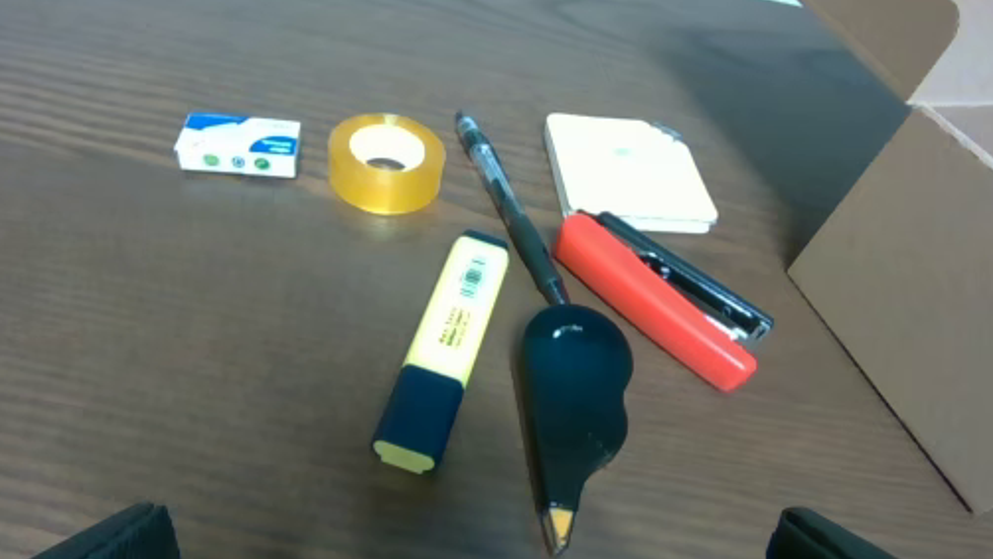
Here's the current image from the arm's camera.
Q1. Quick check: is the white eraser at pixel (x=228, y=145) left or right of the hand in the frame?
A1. left

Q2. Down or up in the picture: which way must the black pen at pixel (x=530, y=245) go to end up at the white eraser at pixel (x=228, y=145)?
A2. up

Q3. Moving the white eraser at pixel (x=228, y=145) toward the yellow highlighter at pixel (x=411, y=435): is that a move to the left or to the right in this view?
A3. right

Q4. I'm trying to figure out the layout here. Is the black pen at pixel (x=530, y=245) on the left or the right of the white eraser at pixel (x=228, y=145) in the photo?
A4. right

